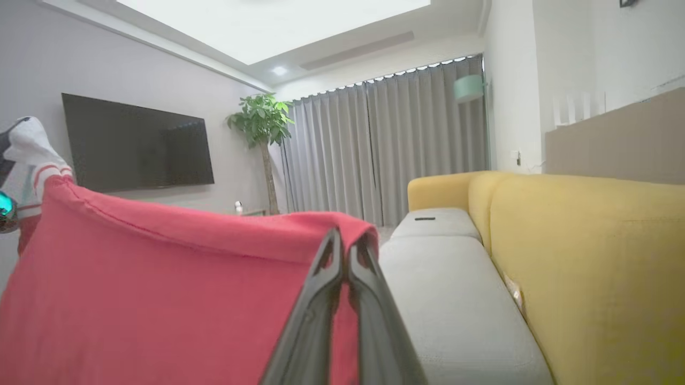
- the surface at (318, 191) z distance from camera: 4.24 m
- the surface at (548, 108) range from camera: 1.44 m
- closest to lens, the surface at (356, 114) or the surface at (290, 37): the surface at (290, 37)
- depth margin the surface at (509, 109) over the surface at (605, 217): 1.70 m
